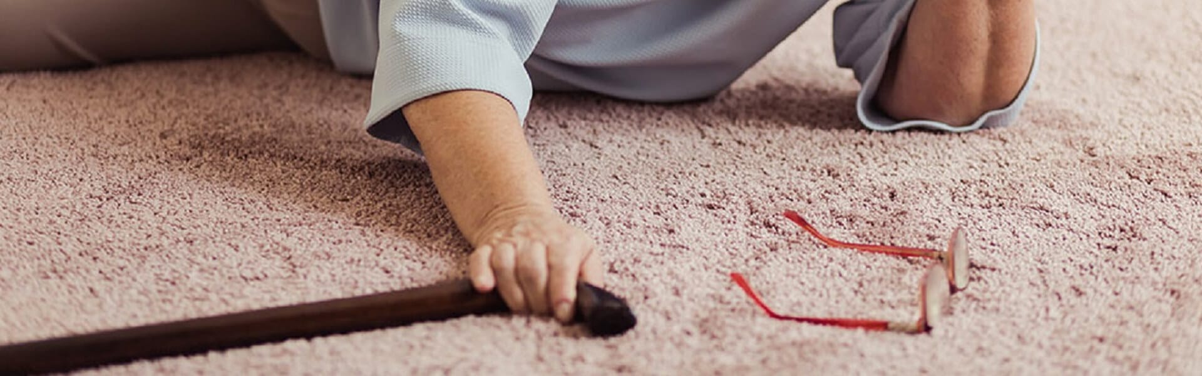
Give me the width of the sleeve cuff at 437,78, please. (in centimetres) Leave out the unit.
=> 11.9
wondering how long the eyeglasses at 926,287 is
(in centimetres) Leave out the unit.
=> 15.4
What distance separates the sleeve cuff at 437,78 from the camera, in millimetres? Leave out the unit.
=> 1365
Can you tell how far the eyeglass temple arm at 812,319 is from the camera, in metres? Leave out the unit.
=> 1.223
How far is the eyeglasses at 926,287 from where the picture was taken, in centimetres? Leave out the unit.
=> 121.2
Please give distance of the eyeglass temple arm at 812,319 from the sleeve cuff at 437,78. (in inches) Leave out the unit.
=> 13.8
